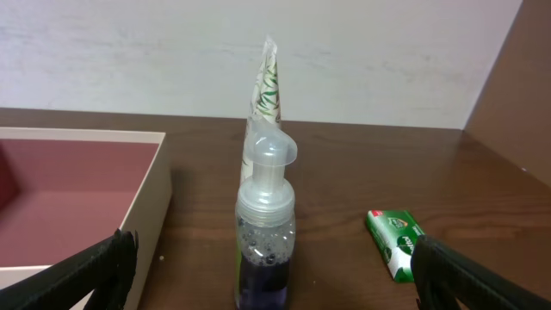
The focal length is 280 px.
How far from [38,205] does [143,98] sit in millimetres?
298

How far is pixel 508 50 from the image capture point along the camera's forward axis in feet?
1.82

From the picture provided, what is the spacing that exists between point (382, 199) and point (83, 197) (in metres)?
0.41

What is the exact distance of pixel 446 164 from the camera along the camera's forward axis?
1.699 ft

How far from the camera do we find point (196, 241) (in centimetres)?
31.5

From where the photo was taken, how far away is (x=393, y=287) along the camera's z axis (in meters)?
0.28

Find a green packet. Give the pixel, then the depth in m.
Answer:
[393,243], 0.301 m

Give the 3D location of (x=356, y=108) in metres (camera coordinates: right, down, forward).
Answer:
(0.186, -0.102, 0.619)

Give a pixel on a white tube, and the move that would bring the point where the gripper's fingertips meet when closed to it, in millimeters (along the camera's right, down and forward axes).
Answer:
(262, 90), offset (-10, -92, 160)

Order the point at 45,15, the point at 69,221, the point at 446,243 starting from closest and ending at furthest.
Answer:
1. the point at 69,221
2. the point at 446,243
3. the point at 45,15

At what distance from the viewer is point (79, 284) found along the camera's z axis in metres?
0.07

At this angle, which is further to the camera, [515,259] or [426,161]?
[426,161]

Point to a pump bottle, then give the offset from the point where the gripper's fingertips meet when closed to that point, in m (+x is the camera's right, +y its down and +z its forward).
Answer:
(264,237), offset (-0.005, 0.021, 0.093)

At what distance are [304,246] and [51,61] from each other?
570 millimetres

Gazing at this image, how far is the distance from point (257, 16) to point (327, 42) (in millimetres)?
142

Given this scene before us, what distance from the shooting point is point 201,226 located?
0.34 m

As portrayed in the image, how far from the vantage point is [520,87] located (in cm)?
53.0

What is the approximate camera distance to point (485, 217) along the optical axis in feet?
1.29

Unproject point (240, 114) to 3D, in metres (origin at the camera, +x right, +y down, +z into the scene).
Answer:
(-0.070, -0.087, 0.609)

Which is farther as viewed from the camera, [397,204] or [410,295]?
[397,204]
